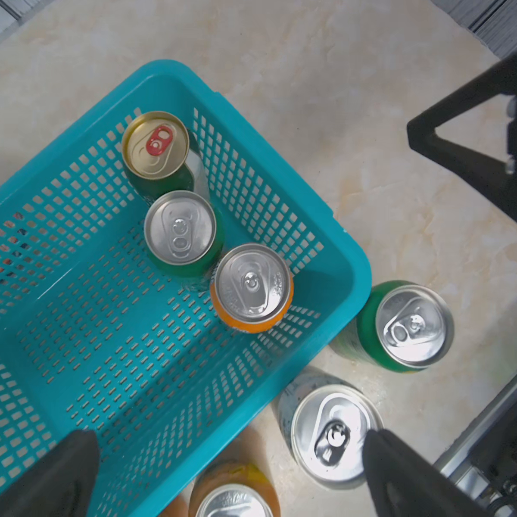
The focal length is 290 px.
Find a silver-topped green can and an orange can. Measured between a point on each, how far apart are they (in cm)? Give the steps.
Silver-topped green can: at (399, 332), depth: about 20.4 cm
Orange can: at (252, 284), depth: about 20.5 cm
Difference in the image plane: about 10.7 cm
Depth difference = 20.5 - 20.4 = 0.1 cm
Straight-line distance = sqrt(difference in the image plane^2 + depth difference^2) = sqrt(10.7^2 + 0.1^2) = 10.7 cm
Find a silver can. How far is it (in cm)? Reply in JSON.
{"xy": [327, 415], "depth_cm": 16.7}
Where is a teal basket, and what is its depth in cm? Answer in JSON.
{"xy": [31, 334], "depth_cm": 32.0}
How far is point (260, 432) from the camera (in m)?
0.30
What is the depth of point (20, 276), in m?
0.29
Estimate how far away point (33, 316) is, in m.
0.32
